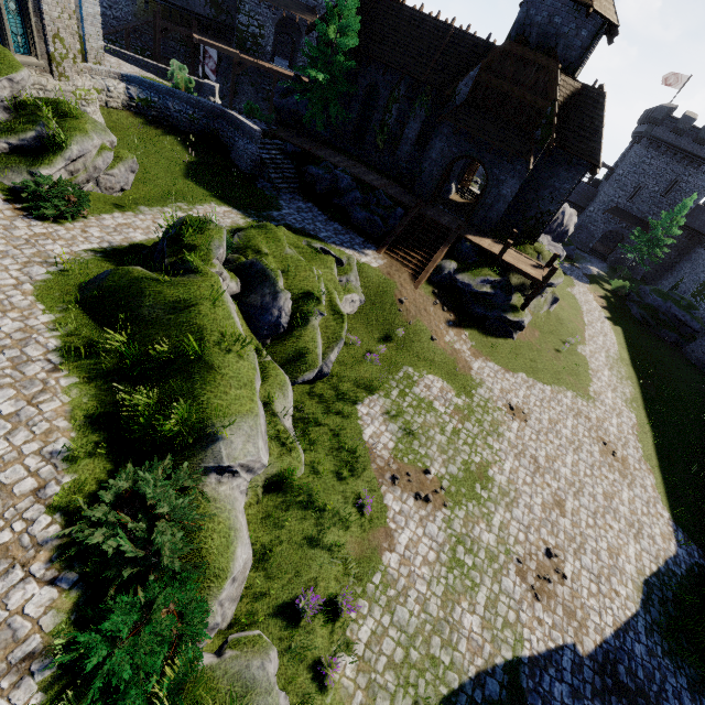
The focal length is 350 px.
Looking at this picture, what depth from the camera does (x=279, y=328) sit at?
1319 centimetres

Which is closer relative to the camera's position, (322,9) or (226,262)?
(226,262)

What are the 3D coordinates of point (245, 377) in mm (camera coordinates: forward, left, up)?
(9219, 2809, -648)

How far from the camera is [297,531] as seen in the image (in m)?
9.71

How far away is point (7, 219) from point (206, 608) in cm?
1319

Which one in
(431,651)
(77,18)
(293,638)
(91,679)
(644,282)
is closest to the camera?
(91,679)

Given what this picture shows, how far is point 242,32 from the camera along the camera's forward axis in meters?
35.3

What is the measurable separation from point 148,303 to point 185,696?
8390 mm

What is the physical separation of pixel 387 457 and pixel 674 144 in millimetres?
54633

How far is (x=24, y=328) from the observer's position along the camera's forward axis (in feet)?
28.0

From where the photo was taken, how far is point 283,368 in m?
13.1

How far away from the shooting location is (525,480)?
14602mm

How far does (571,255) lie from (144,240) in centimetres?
4576

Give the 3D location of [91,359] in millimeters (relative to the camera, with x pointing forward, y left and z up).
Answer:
(8648, 6392, -176)

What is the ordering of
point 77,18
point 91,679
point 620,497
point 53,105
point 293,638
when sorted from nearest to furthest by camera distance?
point 91,679, point 293,638, point 53,105, point 620,497, point 77,18

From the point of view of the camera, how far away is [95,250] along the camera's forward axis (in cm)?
1183

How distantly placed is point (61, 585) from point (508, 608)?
11.4 metres

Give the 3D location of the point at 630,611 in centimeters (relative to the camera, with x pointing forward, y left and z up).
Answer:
(1205, -951, -887)

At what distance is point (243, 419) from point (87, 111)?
2079 centimetres

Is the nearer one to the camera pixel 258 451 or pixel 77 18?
pixel 258 451

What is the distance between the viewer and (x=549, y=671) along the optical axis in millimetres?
9789

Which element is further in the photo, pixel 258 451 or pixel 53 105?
pixel 53 105

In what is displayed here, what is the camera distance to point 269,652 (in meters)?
6.75
